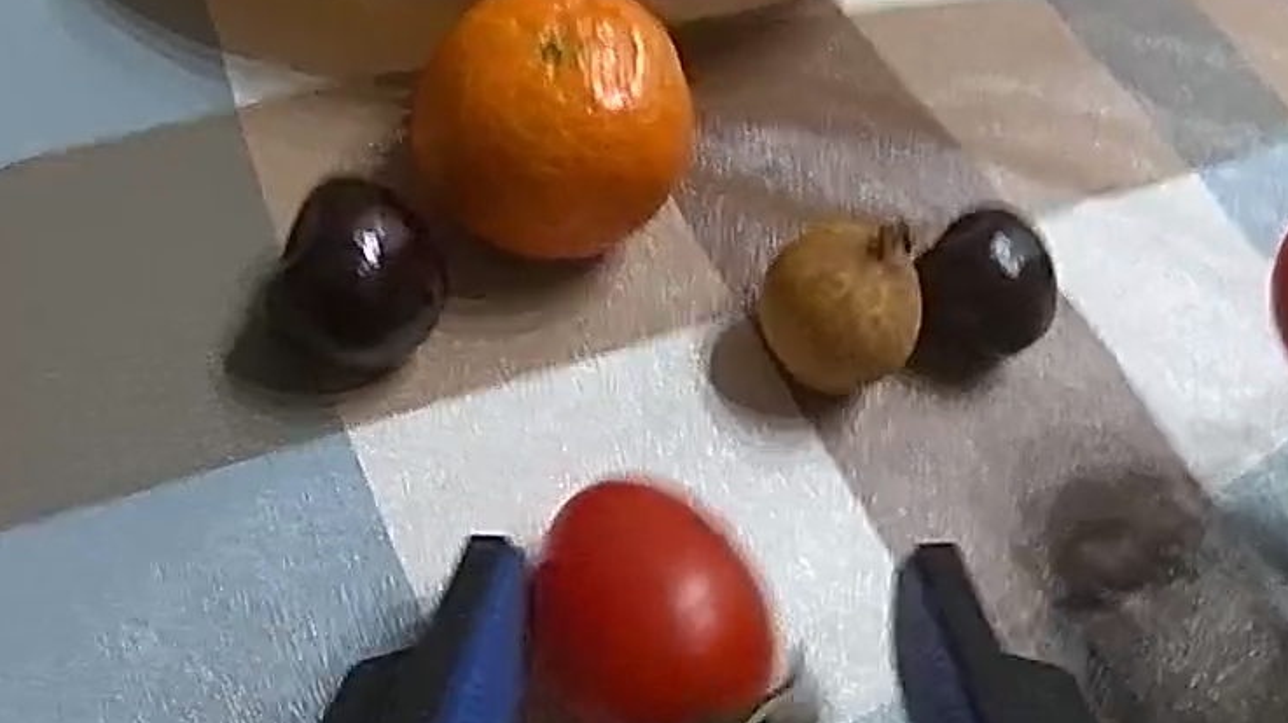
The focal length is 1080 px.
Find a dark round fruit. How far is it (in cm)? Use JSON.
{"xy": [353, 292], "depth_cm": 13.6}
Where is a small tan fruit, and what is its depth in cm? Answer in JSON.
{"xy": [839, 308], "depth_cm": 15.5}
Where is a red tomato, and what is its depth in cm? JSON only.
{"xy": [654, 640], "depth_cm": 11.2}
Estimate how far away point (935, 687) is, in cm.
9.9
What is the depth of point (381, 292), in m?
0.138
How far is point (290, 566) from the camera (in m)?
0.129
